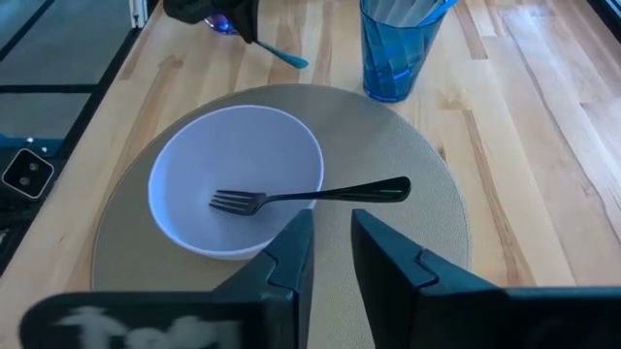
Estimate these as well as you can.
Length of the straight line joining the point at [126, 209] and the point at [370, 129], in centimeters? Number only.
28.9
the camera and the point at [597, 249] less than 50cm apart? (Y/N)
Y
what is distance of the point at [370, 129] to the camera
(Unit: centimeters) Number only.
38.0
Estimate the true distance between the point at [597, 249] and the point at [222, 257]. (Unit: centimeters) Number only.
33.4
